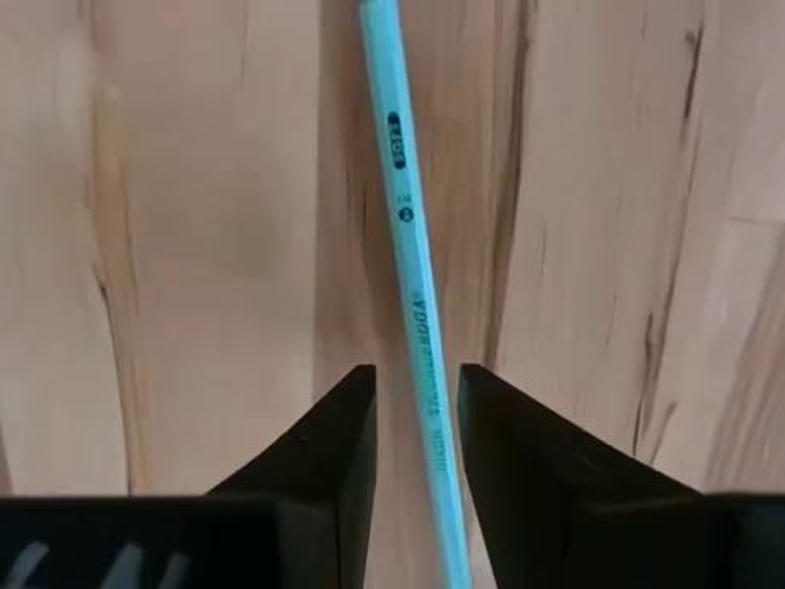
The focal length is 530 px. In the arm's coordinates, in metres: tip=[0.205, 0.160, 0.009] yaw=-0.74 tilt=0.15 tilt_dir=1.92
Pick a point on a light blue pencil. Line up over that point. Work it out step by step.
Light blue pencil: pixel (409, 280)
Spot straight below the gripper: (427, 359)
Offset right in the image ≈ -0.005 m
Offset up in the image ≈ 0.019 m
Image right, in the arm's axes = (cos(yaw), sin(yaw)) = (cos(-0.74), sin(-0.74)) = (0.738, -0.674)
Image up, in the arm's axes = (-sin(yaw), cos(yaw)) = (0.674, 0.738)
Move = offset right × image right + offset up × image up = -0.005 × (0.738, -0.674) + 0.019 × (0.674, 0.738) = (0.009, 0.017) m
New position = tip + move = (0.205, 0.160) + (0.009, 0.017) = (0.214, 0.177) m
Distance to move = √(0.009² + 0.017²) = 0.019 m
Already lined up (within 0.02 m)? 0.019 < 0.02, so yes
